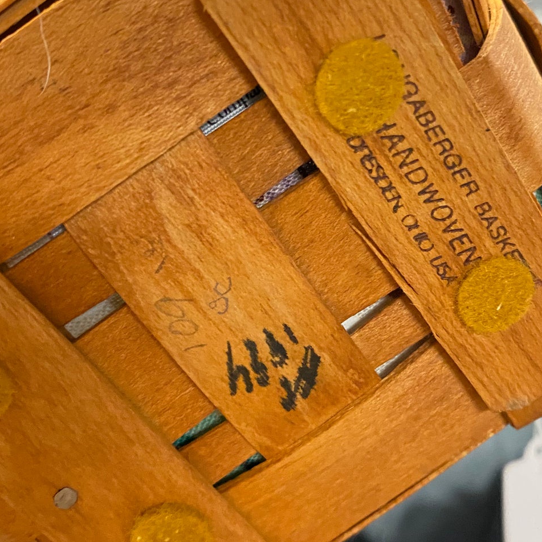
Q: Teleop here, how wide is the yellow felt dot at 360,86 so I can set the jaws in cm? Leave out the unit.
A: 1.9
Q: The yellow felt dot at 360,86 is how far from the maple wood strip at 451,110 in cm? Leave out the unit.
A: 2.0
